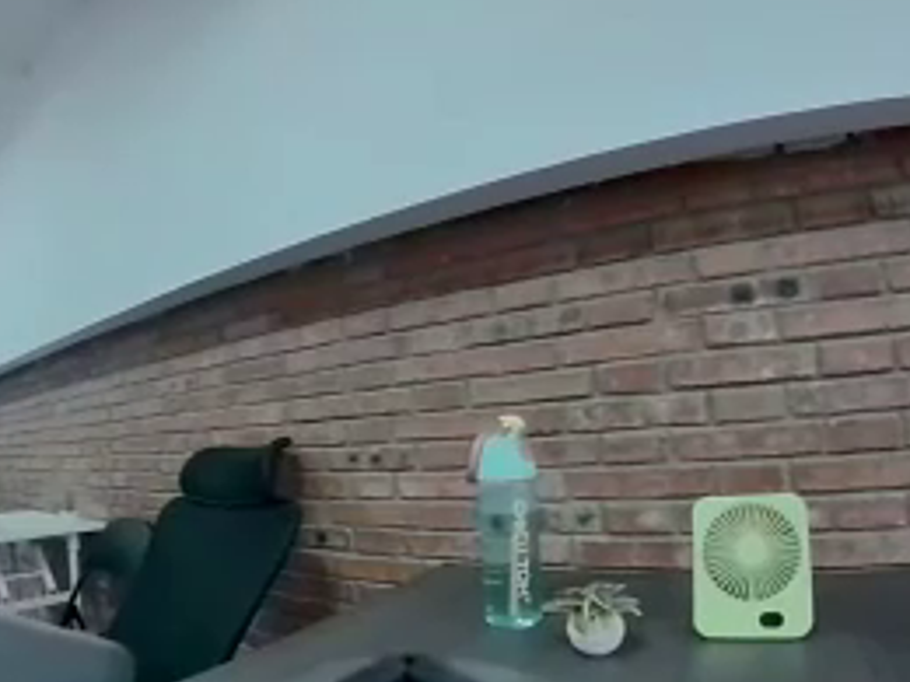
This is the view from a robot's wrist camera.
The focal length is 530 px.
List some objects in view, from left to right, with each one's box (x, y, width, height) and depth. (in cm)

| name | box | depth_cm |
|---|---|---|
| black office chair | [63, 518, 91, 115] | 151.4 |
| teal water bottle | [476, 416, 66, 214] | 64.3 |
| small potted plant | [546, 581, 94, 77] | 51.8 |
| green square fan | [693, 493, 123, 147] | 53.6 |

